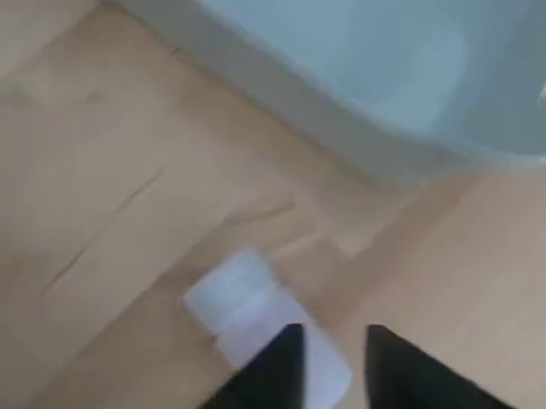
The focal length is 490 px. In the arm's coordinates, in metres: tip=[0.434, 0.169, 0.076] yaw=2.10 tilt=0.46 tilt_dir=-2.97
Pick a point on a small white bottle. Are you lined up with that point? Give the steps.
Small white bottle: at (245, 307)
Where the gripper would land: (289, 319)
Error right in the picture ≈ -0.017 m
Error up in the picture ≈ 0.005 m
Picture right, in the arm's axes = (cos(yaw), sin(yaw)) = (cos(2.10), sin(2.10)) = (-0.505, 0.863)
Picture up, in the arm's axes = (-sin(yaw), cos(yaw)) = (-0.863, -0.505)
Move = error right × picture right + error up × picture up = -0.017 × (-0.505, 0.863) + 0.005 × (-0.863, -0.505) = (0.004, -0.017) m
Goal = tip + move = (0.434, 0.169) + (0.004, -0.017) = (0.438, 0.152) m
Distance to move = √(0.004² + (-0.017)²) = 0.017 m
Lined up (within 0.02 m)? 0.017 < 0.02, so yes
